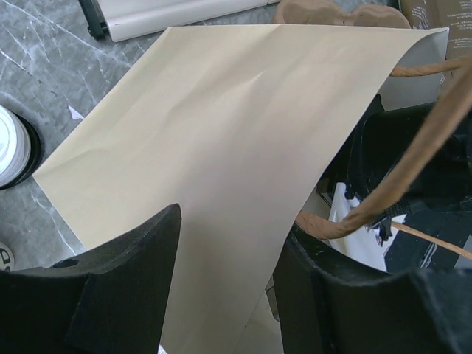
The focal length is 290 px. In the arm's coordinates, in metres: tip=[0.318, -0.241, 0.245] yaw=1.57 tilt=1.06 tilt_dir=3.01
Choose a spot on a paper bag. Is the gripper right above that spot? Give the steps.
Paper bag: pixel (226, 122)
Going straight down, the gripper lands at: (223, 213)
Error right in the image ≈ 0.003 m
Error up in the image ≈ 0.053 m
Image right, in the arm's axes = (cos(yaw), sin(yaw)) = (cos(1.57), sin(1.57)) = (0.001, 1.000)
Image up, in the arm's axes = (-sin(yaw), cos(yaw)) = (-1.000, 0.001)
Move = error right × image right + error up × image up = 0.003 × (0.001, 1.000) + 0.053 × (-1.000, 0.001) = (-0.053, 0.003) m
Target = tip + move = (0.318, -0.241) + (-0.053, 0.003) = (0.265, -0.238) m
Length of the move = √((-0.053)² + 0.003²) = 0.053 m
Lined up (within 0.02 m)? 0.053 ≥ 0.02, so no
